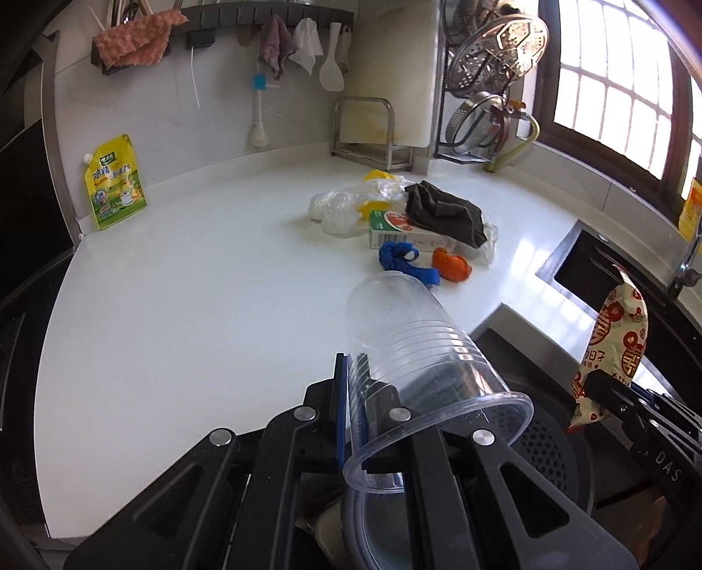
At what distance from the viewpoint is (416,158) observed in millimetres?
546

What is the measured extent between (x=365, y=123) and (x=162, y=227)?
0.47 m

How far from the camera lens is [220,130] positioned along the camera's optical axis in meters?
0.46

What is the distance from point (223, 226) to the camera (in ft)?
1.12

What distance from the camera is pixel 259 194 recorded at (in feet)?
1.42

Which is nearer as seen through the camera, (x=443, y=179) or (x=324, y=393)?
(x=324, y=393)

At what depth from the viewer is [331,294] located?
0.24 metres

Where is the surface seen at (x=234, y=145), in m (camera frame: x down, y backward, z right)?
(-0.336, -0.504, -0.266)

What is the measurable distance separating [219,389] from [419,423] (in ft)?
0.49

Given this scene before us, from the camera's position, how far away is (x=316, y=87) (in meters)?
0.52

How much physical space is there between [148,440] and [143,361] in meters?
0.07

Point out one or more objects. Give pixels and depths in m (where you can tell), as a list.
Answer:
- carton (397, 228): 0.287 m
- clear plastic cup (408, 347)

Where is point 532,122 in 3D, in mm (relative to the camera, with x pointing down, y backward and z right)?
(-455, -484, 482)

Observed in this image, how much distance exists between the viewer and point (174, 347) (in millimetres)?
184

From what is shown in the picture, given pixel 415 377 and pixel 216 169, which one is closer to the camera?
pixel 415 377

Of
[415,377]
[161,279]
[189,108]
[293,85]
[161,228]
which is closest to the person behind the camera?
[415,377]

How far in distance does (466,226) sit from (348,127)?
47.8cm

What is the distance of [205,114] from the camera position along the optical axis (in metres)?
0.42
